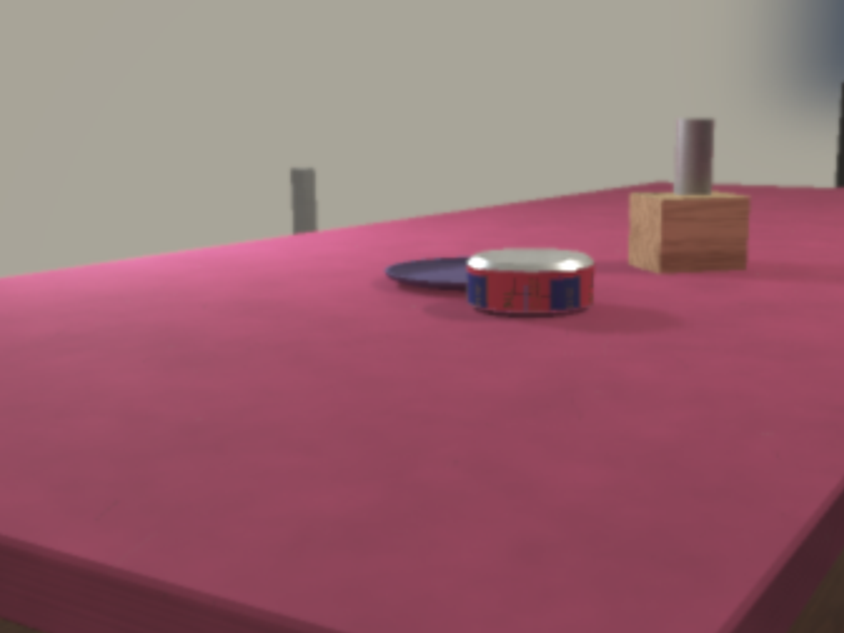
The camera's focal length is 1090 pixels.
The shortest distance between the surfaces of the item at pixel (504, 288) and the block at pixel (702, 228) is 14.4 cm.
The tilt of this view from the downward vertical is 79 deg.
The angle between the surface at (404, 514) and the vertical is 90 deg.
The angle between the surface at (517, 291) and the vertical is 0 deg.
